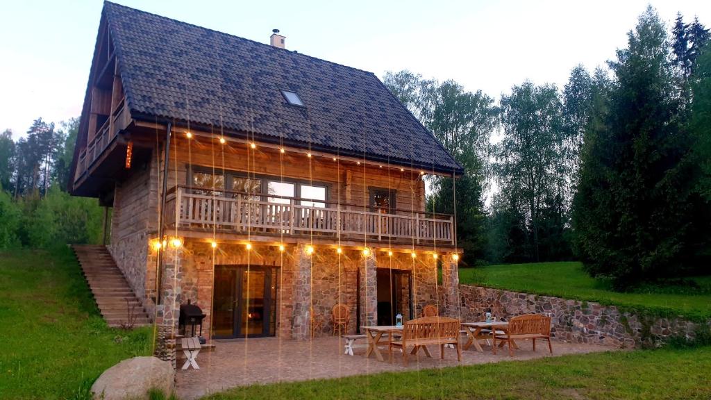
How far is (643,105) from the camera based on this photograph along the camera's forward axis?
1788 cm

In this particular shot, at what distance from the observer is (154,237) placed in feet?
43.7

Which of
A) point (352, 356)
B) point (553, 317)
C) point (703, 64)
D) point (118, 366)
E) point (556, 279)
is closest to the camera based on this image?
point (118, 366)

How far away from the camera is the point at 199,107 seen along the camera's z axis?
13969 millimetres

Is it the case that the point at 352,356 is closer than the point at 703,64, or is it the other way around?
the point at 352,356

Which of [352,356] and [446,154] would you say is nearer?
[352,356]

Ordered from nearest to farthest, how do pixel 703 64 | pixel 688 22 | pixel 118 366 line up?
pixel 118 366, pixel 703 64, pixel 688 22

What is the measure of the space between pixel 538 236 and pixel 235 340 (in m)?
21.7

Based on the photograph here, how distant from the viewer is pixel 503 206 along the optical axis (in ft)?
99.8

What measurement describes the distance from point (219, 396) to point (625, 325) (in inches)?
397

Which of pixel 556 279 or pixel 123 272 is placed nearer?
pixel 123 272

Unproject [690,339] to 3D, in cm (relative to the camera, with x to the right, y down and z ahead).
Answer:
(752, 314, 1148)

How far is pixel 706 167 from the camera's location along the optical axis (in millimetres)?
15562

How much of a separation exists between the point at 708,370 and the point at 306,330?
9.06 metres

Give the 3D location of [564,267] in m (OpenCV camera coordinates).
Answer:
(9.80, 3.14, 23.94)

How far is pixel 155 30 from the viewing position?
16969 millimetres

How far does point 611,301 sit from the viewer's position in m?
13.1

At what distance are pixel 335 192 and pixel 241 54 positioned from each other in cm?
641

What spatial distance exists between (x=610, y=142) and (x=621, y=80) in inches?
87.5

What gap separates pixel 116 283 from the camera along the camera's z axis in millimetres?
15117

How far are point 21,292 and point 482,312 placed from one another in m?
13.5

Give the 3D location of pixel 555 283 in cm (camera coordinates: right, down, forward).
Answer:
(770, 322, 1966)

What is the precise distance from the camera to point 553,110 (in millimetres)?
31422
